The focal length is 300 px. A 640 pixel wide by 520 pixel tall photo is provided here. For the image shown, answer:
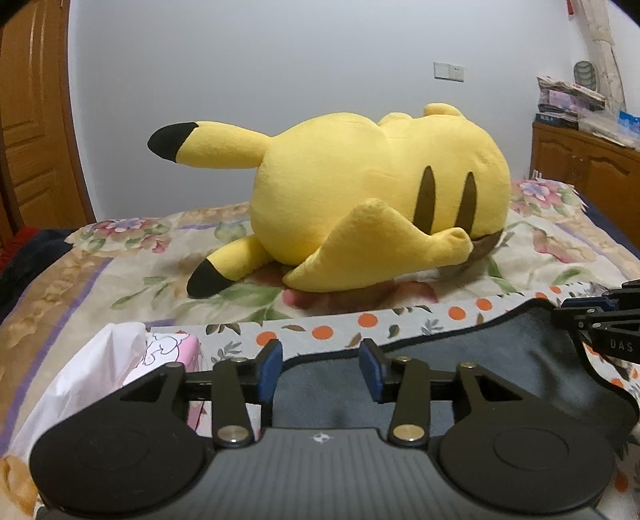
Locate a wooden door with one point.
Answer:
(32, 120)

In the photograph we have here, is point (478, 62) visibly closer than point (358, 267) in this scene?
No

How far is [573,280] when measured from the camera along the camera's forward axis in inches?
14.12

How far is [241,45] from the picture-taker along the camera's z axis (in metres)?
1.03

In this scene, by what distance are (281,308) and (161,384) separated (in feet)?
0.92

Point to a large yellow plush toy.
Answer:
(360, 192)

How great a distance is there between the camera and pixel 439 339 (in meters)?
0.27

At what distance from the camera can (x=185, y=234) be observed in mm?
585

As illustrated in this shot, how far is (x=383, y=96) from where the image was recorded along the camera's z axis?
1.22m

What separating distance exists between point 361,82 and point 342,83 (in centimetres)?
9.4

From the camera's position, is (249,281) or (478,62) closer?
(249,281)

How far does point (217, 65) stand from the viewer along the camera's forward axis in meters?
1.06

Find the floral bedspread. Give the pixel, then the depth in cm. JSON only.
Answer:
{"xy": [100, 272], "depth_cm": 43.6}

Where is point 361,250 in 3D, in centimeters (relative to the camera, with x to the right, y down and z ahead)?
(3.9, -2.6, 29.6)

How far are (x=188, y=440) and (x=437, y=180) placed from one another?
382 millimetres

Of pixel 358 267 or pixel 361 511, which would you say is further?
pixel 358 267

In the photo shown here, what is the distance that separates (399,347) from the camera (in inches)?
10.37

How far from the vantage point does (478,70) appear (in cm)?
113.3

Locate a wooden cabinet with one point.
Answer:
(588, 168)

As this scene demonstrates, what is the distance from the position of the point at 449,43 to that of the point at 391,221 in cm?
150.0

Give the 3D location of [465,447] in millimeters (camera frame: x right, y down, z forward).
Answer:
(31, 37, 51)

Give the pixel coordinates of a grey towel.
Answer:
[459,357]
